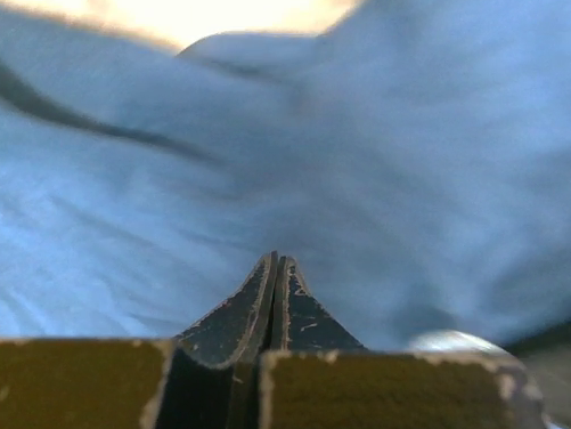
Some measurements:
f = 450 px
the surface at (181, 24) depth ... 158 mm.
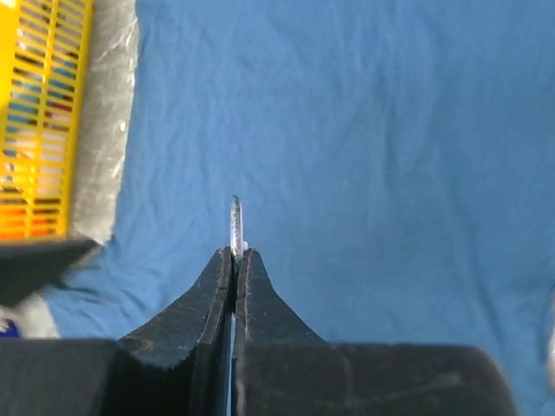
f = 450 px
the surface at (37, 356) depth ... 33 mm.
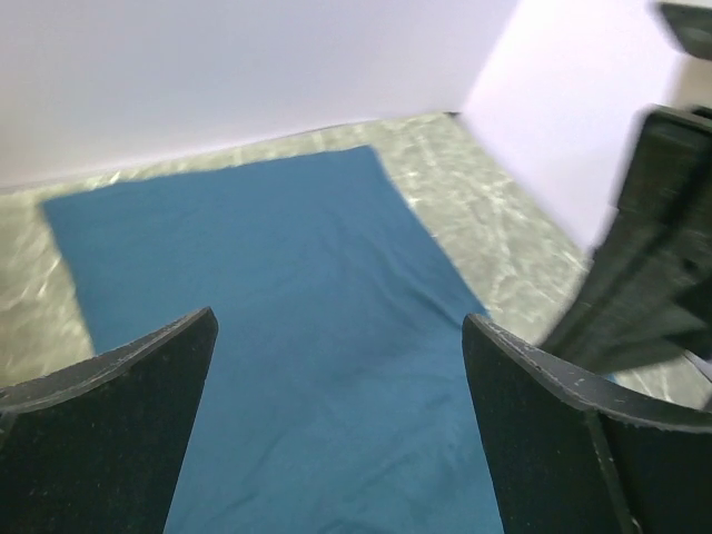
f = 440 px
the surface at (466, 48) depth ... 802 mm.
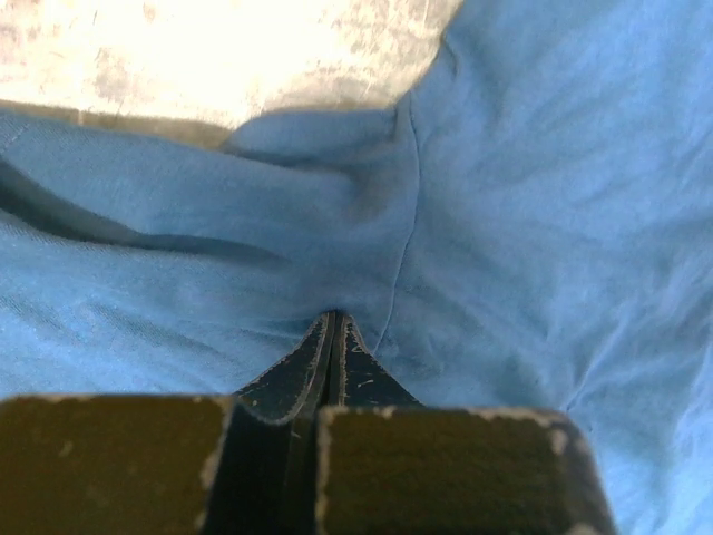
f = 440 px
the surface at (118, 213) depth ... 123 mm.
